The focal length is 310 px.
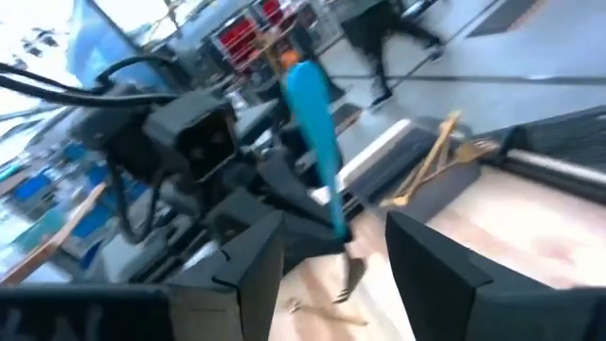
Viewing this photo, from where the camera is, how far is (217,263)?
6.9cm

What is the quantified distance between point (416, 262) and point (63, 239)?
2306mm

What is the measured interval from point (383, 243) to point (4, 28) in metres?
4.876

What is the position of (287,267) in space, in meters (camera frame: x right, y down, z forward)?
(-0.042, 0.187, 0.604)

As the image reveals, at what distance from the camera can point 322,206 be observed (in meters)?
0.185

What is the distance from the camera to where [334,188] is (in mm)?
150

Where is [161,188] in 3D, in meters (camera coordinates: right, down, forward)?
(-0.128, 0.015, 0.266)

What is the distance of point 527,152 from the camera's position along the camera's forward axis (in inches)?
17.82

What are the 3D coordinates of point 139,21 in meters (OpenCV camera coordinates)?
(-2.161, -1.926, 3.901)

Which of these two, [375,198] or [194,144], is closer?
[194,144]

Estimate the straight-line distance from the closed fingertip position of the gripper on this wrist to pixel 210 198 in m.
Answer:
0.130

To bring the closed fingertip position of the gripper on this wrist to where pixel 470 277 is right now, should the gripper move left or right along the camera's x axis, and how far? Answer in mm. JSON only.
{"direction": "right", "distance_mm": 22}

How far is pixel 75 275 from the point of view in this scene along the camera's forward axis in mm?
1862

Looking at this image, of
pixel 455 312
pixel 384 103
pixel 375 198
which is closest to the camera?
pixel 455 312

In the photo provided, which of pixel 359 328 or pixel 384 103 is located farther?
pixel 384 103

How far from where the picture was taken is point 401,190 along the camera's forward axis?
0.531 metres

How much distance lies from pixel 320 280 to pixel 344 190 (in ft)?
0.653

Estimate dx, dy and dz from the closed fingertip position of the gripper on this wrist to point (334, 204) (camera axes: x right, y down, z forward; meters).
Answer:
(0.003, -0.002, 0.048)

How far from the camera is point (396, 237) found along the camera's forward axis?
9.5 cm

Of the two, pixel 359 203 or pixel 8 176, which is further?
pixel 8 176

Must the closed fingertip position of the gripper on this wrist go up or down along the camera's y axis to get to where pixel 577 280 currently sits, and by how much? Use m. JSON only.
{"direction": "down", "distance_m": 0.093}

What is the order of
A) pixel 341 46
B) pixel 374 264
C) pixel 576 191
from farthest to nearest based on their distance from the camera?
pixel 341 46 → pixel 374 264 → pixel 576 191

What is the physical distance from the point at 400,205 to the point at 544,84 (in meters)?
1.950

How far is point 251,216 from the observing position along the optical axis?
189 mm

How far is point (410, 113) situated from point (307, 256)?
8.380 ft

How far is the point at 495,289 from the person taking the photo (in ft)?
0.186

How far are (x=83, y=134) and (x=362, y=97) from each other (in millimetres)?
3378
